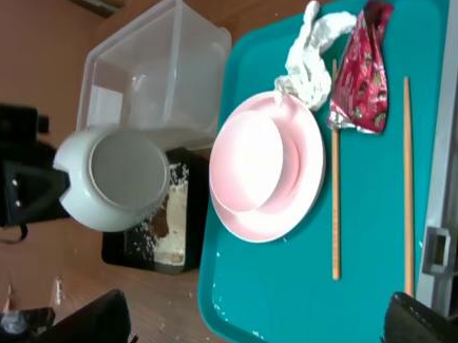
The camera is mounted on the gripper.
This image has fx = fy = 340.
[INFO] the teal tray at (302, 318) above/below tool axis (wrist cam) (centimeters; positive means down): 22.1
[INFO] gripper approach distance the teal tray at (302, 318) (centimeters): 21.2
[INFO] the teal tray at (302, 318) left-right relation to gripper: right
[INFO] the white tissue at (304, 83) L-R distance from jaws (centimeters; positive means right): 5.3
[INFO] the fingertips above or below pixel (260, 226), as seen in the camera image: below
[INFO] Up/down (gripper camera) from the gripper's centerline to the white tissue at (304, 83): up
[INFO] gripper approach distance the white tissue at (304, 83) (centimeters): 32.5
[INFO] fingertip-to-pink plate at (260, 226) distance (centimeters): 32.7
